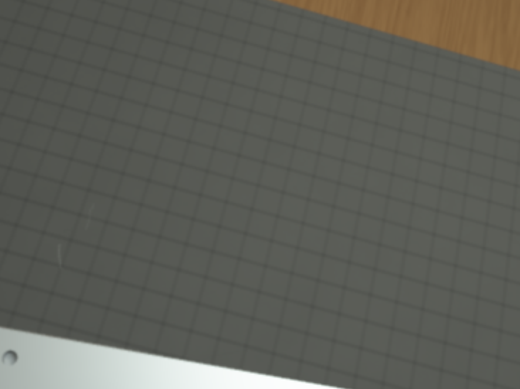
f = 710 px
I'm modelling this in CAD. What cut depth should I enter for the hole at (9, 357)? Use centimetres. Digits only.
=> 0.5
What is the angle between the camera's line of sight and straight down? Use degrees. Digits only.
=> 23
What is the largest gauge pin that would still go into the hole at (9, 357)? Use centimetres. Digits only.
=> 0.5
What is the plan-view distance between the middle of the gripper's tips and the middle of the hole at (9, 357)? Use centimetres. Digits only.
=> 6.8
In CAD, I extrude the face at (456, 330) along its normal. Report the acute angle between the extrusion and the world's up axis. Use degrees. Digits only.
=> 0
